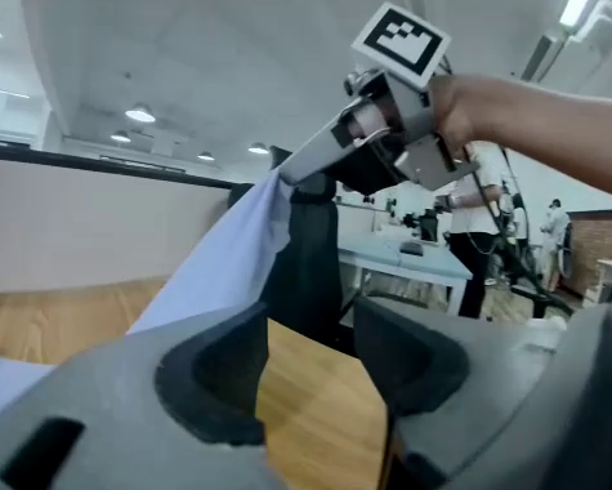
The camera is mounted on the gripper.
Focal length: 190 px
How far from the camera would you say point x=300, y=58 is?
2.43 m
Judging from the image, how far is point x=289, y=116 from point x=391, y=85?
5.75 m
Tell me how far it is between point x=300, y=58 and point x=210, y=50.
1.64 m
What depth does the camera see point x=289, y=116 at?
4.67 m
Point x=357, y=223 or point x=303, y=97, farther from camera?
Point x=303, y=97
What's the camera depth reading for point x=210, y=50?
2.13 m
